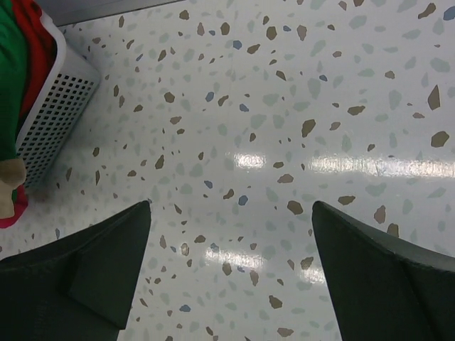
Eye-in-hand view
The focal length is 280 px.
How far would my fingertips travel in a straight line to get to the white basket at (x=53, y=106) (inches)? 16.4
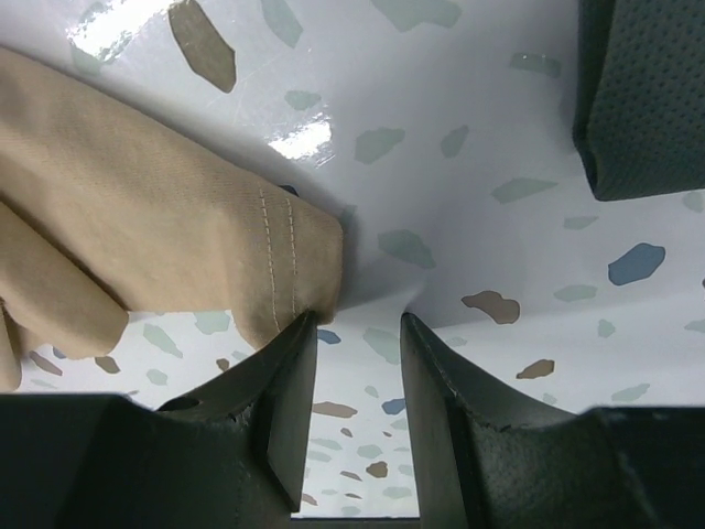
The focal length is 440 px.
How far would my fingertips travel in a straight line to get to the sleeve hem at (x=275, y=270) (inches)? 1.4
